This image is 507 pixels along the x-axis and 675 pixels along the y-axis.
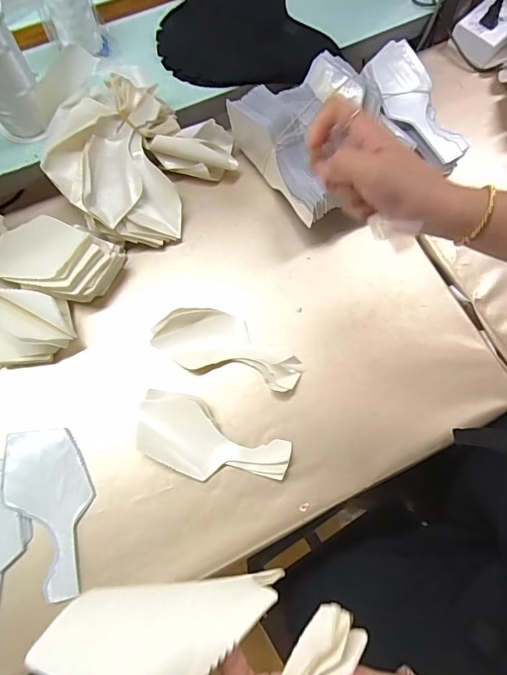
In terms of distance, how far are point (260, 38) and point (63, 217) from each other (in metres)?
0.386

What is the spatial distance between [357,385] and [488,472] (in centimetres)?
17.7

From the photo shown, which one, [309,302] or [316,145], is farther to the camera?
[309,302]

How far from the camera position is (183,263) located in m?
0.590

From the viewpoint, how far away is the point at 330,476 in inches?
20.37

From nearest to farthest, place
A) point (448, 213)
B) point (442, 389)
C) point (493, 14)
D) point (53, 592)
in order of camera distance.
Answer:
point (448, 213) → point (53, 592) → point (442, 389) → point (493, 14)

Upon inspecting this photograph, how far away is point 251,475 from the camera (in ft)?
1.687

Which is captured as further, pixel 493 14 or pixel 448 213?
pixel 493 14

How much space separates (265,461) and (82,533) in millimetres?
213

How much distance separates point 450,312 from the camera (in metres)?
0.580

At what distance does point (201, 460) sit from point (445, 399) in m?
0.304

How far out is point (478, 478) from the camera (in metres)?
0.553

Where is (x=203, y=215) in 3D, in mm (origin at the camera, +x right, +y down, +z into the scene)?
(-68, -168, 615)

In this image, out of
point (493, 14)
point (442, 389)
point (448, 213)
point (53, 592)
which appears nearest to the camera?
point (448, 213)

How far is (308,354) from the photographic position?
22.06 inches

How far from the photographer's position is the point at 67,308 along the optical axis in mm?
559

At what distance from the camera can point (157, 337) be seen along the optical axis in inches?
21.81

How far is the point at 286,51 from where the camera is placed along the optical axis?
0.660 meters

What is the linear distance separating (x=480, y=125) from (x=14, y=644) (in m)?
0.886

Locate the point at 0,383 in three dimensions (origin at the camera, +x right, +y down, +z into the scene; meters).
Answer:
(-0.305, 0.056, 0.542)

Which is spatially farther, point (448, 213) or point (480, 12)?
point (480, 12)

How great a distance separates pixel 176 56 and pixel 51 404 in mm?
516

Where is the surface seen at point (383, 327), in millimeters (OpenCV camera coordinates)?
(167, -13, 574)
